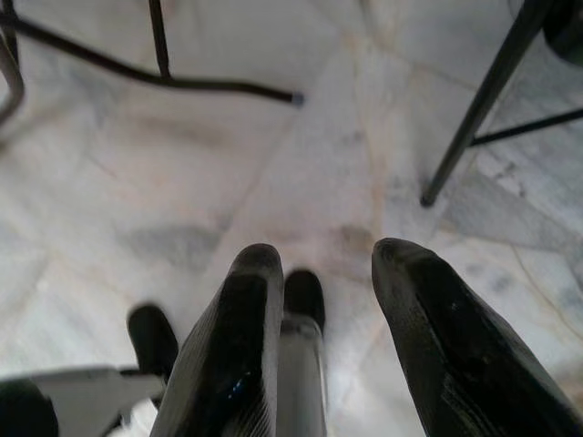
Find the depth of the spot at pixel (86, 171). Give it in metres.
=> 0.704
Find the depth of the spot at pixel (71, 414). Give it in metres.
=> 0.381
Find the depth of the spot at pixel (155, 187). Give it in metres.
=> 0.686
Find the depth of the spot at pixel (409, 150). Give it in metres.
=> 0.652
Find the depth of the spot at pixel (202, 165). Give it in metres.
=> 0.682
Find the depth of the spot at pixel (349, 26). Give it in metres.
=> 0.691
